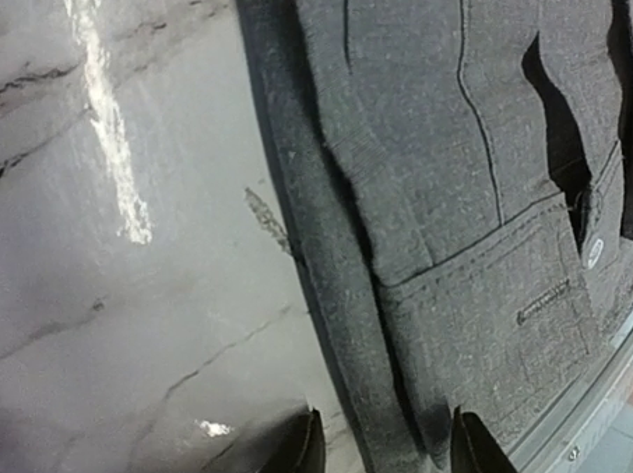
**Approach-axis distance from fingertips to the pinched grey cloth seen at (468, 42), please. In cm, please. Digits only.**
3.4

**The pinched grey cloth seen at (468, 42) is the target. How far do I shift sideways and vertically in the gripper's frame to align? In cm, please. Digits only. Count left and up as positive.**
(-1.6, 7.6)

